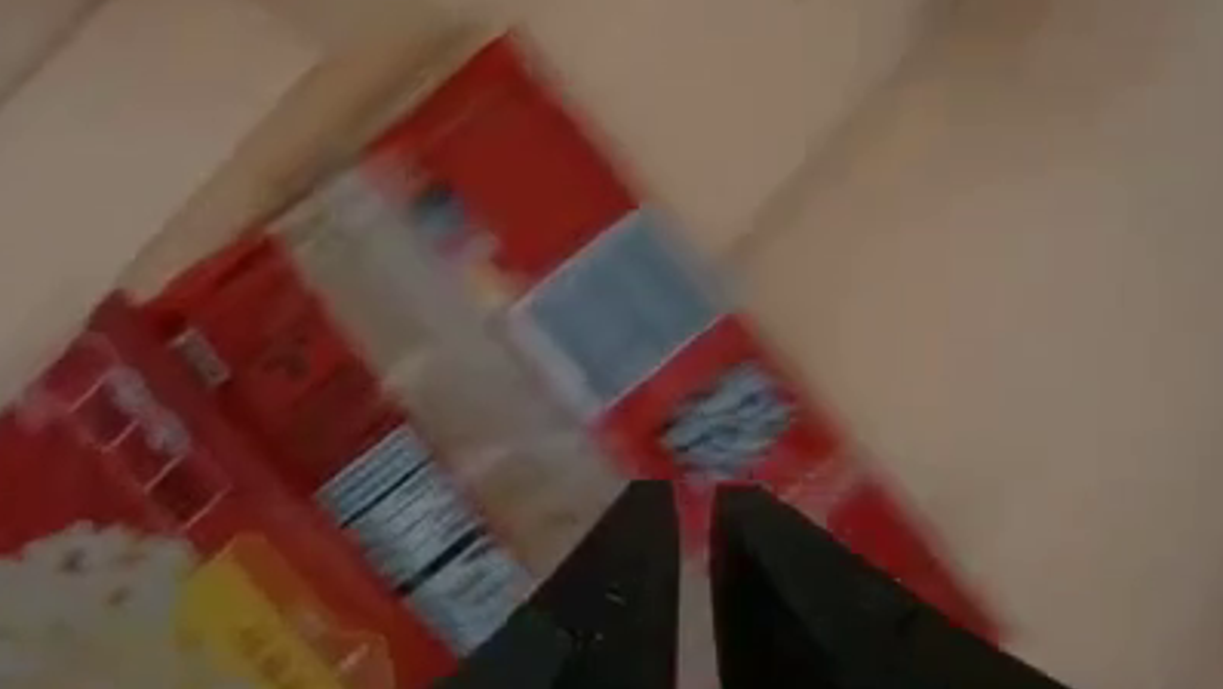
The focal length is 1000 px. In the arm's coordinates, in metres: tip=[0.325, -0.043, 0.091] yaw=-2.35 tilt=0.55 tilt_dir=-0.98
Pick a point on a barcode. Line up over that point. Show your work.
Barcode: at (622, 309)
Spot straight below the gripper: (595, 537)
Gap right in the picture ≈ 0.005 m
Gap up in the picture ≈ 0.050 m
Picture right, in the arm's axes = (cos(yaw), sin(yaw)) = (cos(-2.35), sin(-2.35)) = (-0.703, -0.711)
Picture up, in the arm's axes = (-sin(yaw), cos(yaw)) = (0.711, -0.703)
Move = gap right · picture right + gap up · picture up = 0.005 · (-0.703, -0.711) + 0.050 · (0.711, -0.703) = (0.032, -0.039) m
New position = tip + move = (0.325, -0.043) + (0.032, -0.039) = (0.357, -0.082) m
Length of the move = √(0.032² + (-0.039)²) = 0.050 m
Lined up already (within 0.02 m)? 0.050 ≥ 0.02, so no
